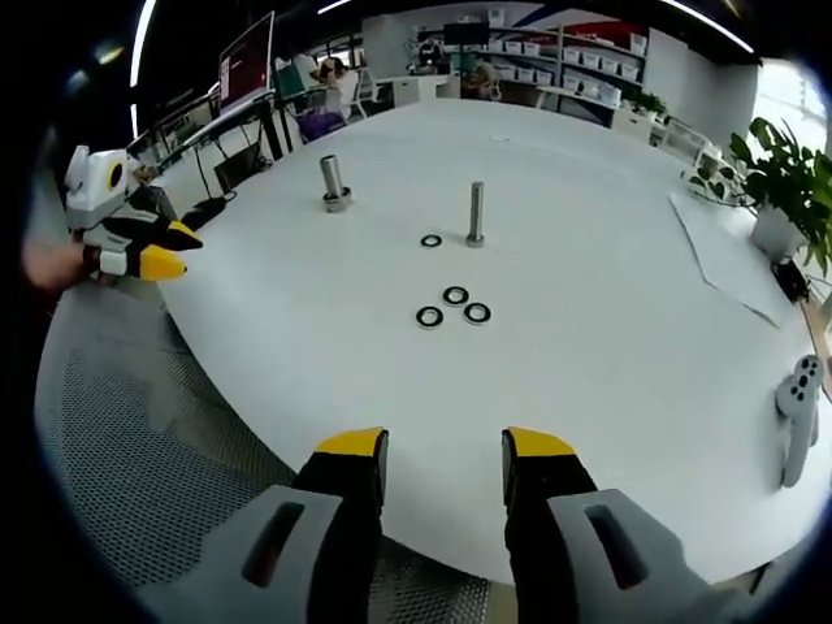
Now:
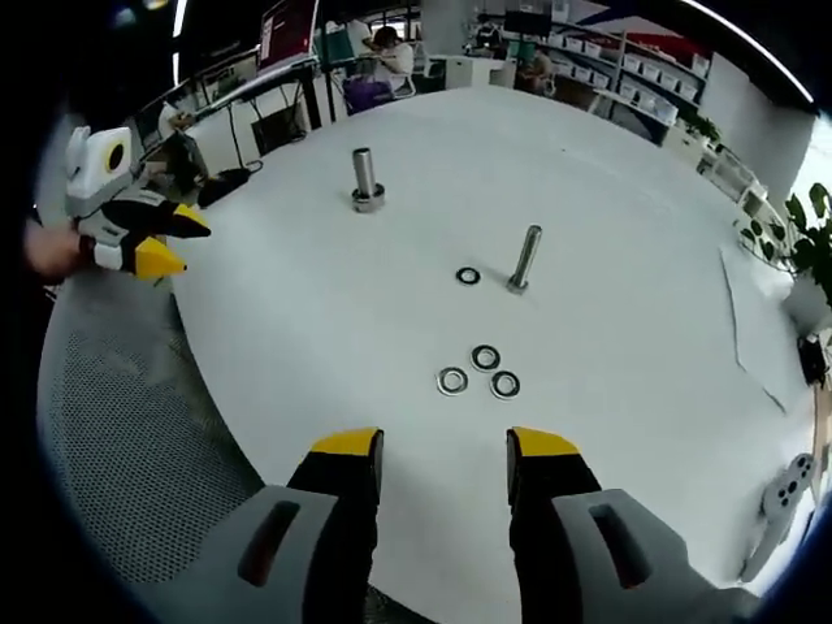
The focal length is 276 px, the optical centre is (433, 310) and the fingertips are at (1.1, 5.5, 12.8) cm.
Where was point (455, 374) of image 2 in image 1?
[431, 312]
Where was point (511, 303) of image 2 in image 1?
[473, 255]
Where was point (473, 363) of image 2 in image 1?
[445, 301]
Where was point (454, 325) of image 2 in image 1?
[424, 277]
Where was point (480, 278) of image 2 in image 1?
[442, 241]
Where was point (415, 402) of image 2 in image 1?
[401, 354]
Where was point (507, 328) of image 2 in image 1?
[471, 272]
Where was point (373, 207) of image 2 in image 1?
[343, 206]
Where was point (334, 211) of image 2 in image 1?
[308, 215]
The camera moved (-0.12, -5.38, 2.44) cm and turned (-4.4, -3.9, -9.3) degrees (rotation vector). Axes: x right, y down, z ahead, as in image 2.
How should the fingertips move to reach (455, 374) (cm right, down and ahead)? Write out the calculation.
In image 1: (431, 312)
Lens distortion: small
Corrected for the turn = (431, 312) rotated by (4.4, 3.9, 9.3) degrees = (451, 292)
Disparity in y = 292 - 374 = -82 px
Pixels from centre = 292 - 310 = -18 px
Depth = (focal length * move down - pixels from centre * move ahead) / disparity = (276 * (-5.38) - (-18) * 2.44) / (-82) = (-1484.88 - (-43.92)) / (-82) = -1440.96 / (-82) = 17.6 cm
Right of the camera ~ 1.5 cm
Down from the camera ~ 4.2 cm
Offset = (right, down, depth) - fingertips = (1.5, 4.2, 17.6) - (1.1, 5.5, 12.8) = (0.4, -1.3, 4.8) cm
If I closed now, would that point be between the fingertips? no
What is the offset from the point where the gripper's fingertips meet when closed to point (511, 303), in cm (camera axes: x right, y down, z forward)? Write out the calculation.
In image 1: (473, 255)
Lens distortion: small
Corrected for the turn = (473, 255) rotated by (4.4, 3.9, 9.3) degrees = (504, 241)
Disparity in y = 241 - 303 = -62 px
Pixels from centre = 241 - 310 = -69 px
Depth = (focal length * move down - pixels from centre * move ahead) / disparity = (276 * (-5.38) - (-69) * 2.44) / (-62) = (-1484.88 - (-168.36)) / (-62) = -1316.52 / (-62) = 21.2 cm
Right of the camera ~ 6.2 cm
Down from the camera ~ -0.5 cm
Offset = (right, down, depth) - fingertips = (6.2, -0.5, 21.2) - (1.1, 5.5, 12.8) = (5.1, -6.0, 8.4) cm
If I closed now, would that point be between the fingertips? no
